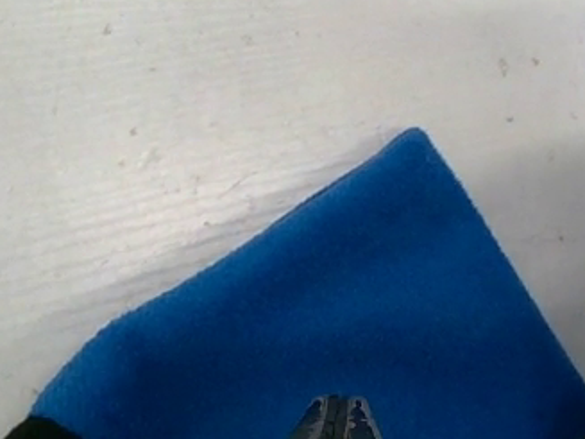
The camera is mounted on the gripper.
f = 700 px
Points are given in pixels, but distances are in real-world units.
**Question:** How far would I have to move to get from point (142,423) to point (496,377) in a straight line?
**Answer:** Best guess: 11.2 centimetres.

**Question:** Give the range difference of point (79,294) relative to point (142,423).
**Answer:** Point (79,294) is farther by 3.1 centimetres.

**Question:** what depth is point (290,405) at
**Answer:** The depth is 19.7 centimetres.

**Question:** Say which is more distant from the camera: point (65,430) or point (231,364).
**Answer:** Point (231,364) is the more distant one.

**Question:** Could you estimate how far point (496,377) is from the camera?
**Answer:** About 21.7 centimetres.

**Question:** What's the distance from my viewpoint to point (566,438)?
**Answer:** Around 21.7 centimetres.

